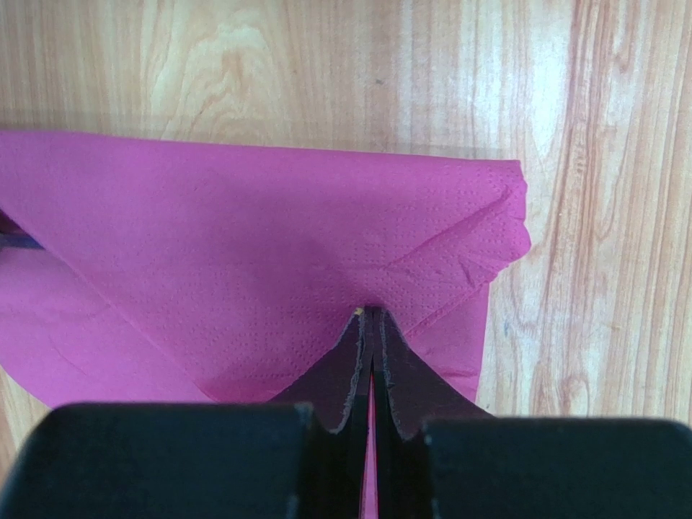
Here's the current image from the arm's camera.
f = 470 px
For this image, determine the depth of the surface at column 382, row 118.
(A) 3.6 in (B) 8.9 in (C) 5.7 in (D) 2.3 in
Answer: (C)
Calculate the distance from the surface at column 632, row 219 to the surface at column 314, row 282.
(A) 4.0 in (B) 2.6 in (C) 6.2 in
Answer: (A)
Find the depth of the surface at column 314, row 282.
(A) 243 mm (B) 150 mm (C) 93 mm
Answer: (B)
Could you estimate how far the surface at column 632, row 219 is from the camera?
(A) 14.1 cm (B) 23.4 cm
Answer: (A)
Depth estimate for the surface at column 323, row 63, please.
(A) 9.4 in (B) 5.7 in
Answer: (B)
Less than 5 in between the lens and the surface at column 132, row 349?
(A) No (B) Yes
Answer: (A)
